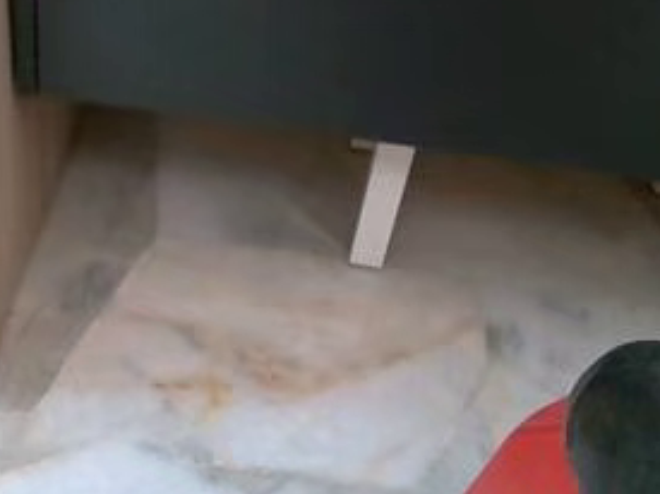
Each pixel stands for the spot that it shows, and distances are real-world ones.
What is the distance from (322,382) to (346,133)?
242mm

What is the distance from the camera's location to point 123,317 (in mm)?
965

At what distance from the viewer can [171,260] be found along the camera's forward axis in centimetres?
104.8

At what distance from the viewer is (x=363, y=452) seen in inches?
34.96

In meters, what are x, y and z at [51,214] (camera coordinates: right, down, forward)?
(-0.313, -0.036, 1.065)

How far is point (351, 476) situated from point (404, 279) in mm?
293

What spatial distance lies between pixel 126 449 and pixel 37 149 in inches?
12.97

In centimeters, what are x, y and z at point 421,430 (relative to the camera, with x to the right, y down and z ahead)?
(8.5, 17.6, 92.3)

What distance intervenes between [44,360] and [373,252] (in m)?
0.386

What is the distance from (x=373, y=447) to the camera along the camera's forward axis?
89.5 cm

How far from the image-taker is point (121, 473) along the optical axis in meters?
0.815

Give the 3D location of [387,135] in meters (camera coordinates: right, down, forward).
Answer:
(0.049, -0.097, 0.890)

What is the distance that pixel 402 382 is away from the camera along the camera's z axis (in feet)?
3.173

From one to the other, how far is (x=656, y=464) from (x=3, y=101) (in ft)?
2.672

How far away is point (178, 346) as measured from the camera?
0.948 meters

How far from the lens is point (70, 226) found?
41.67 inches

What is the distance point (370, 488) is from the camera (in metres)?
0.857
